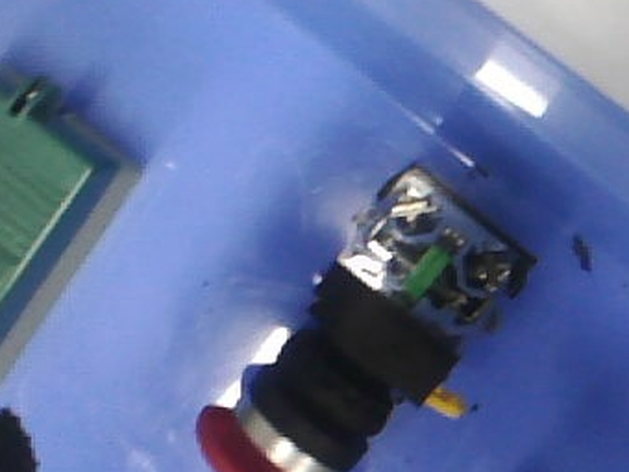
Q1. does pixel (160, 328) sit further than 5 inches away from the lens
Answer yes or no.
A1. yes

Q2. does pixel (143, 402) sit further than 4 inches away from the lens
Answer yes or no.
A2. yes

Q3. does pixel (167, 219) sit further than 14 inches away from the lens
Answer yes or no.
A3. no

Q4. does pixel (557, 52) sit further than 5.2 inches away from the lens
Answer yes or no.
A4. yes

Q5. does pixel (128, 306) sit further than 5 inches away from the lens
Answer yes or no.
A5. yes

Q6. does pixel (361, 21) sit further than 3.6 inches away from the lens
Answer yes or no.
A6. yes

